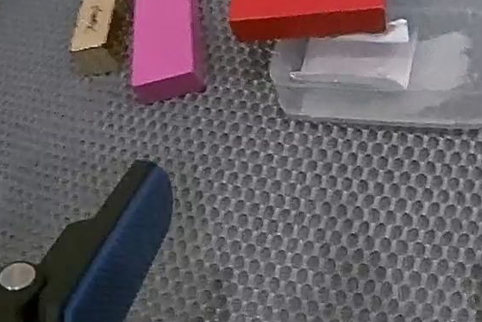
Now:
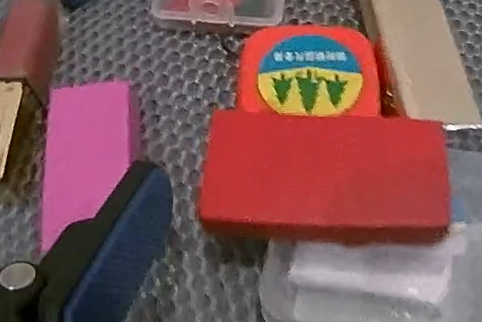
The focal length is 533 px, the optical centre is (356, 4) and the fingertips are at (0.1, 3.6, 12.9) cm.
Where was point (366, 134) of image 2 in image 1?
out of view
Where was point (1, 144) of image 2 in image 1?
[103, 27]
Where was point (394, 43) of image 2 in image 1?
out of view
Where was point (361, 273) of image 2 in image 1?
[345, 65]
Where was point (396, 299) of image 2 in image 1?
[372, 84]
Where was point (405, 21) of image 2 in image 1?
out of view
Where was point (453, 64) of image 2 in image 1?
out of view
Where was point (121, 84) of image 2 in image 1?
out of view
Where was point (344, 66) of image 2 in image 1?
out of view
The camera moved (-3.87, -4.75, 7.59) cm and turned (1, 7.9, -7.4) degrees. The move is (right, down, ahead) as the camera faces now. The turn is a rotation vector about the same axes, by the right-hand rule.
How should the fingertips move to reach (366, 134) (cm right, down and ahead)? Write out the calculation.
Match in image 1: out of view, so can't triangulate
Estimated depth: about 13.2 cm
Right of the camera = (x - centre x) * depth / focal length = (366 - 356) * 13.2 / 533 = 0.2 cm
Down from the camera = (y - centre y) * depth / focal length = (134 - 4) * 13.2 / 533 = 3.2 cm
Offset = (right, down, depth) - fingertips = (0.2, 3.2, 13.2) - (0.1, 3.6, 12.9) = (0.1, -0.4, 0.3) cm
Would closing now pinch that exact spot? yes
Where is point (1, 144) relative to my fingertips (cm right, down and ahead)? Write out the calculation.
Match in image 1: (103, 27)
Lens distortion: too large to triangulate
Estimated depth: about 13.9 cm
Right of the camera: about -11.4 cm
Down from the camera: about 4.5 cm
Offset = (right, down, depth) - fingertips = (-11.4, 4.5, 13.9) - (0.1, 3.6, 12.9) = (-11.5, 0.9, 1.0) cm
Would closing now pinch that exact spot? no
